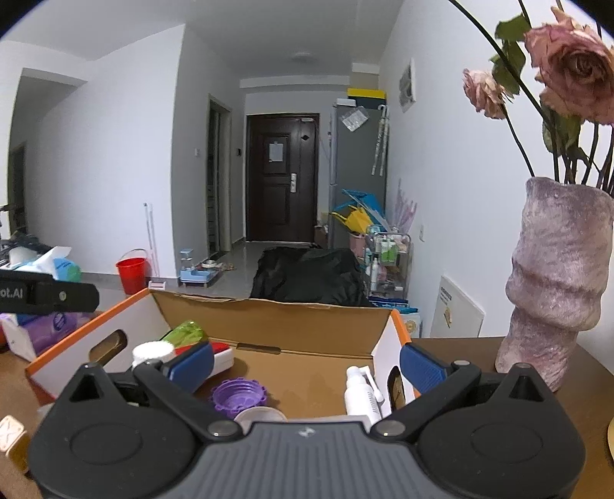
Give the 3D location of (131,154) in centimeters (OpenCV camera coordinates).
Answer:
(-169.6, -117.0, 217.1)

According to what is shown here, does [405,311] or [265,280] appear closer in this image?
[265,280]

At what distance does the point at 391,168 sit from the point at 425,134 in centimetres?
96.8

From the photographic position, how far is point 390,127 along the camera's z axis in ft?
7.765

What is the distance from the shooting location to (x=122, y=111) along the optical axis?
2030mm

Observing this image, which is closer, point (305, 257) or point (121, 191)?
point (305, 257)

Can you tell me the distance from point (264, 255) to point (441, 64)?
1.329 meters

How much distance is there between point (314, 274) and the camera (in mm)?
1354

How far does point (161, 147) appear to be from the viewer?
2165 millimetres

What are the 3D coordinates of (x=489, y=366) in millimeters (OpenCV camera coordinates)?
(239, 117, 308)

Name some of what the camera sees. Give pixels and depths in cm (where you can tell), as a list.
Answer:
- pink textured vase [557,292]
- white spray bottle [361,395]: 22.8 cm
- red bucket [131,269]: 227.7 cm
- purple ring lid [238,395]

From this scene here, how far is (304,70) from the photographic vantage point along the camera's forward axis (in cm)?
329.4

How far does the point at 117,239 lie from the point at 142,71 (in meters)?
1.744

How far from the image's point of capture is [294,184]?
4.303 m

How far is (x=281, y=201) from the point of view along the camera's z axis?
439.4 cm

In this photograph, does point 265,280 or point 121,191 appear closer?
point 265,280

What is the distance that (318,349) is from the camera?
342 mm

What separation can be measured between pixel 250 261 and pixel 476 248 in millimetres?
2907
